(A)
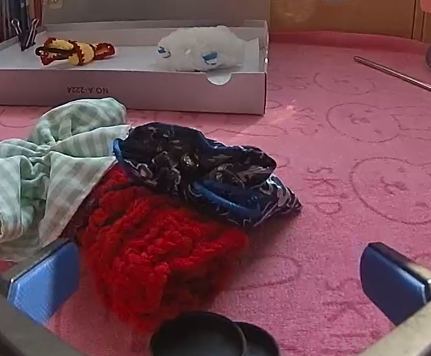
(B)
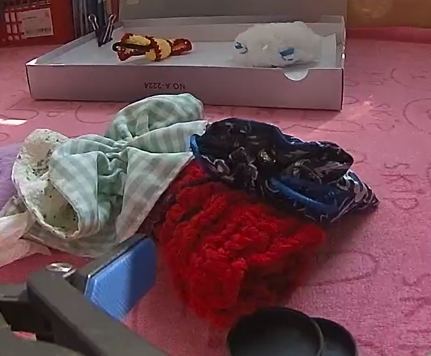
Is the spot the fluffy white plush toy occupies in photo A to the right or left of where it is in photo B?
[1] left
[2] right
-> [1] left
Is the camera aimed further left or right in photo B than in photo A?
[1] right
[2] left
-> [2] left
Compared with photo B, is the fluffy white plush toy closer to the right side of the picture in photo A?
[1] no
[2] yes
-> [1] no
